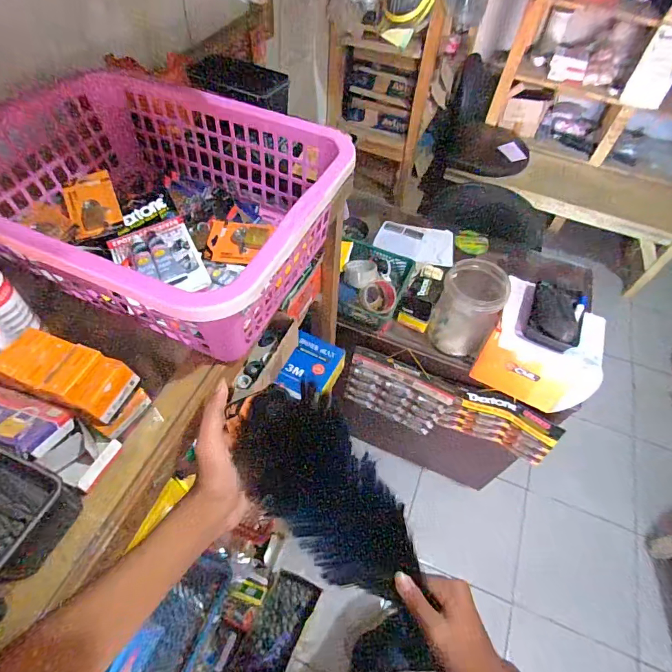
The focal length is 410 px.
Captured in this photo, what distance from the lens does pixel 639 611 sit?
1376mm

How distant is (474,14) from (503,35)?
1.13 metres

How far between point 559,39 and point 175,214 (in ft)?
7.72

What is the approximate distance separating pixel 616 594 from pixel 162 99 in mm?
1920

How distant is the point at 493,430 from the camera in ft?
3.97

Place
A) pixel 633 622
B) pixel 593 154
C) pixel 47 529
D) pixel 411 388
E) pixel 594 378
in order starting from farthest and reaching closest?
pixel 593 154
pixel 633 622
pixel 411 388
pixel 594 378
pixel 47 529

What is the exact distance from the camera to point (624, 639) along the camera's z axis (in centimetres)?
137.7

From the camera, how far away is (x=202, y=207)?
587 mm

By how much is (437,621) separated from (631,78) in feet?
8.34

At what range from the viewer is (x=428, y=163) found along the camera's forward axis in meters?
2.21

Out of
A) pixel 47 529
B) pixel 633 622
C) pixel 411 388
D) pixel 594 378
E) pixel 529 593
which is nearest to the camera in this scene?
pixel 47 529

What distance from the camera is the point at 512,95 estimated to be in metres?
2.20

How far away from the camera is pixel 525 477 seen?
160.1 centimetres

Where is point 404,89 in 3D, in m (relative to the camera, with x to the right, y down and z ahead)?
(0.243, -0.877, 1.450)

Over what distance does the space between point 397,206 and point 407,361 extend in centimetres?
92.0

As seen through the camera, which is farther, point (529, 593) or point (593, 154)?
point (593, 154)

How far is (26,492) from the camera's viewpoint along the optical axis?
1.119ft

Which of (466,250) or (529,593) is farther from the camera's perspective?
(529,593)

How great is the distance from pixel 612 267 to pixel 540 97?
1008mm

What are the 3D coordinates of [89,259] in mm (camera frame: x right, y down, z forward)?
(-219, -68, 367)

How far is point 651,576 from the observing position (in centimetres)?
137.8

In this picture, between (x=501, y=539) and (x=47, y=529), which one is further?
(x=501, y=539)

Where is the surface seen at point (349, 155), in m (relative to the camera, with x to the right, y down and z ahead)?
(0.015, -0.208, 0.469)
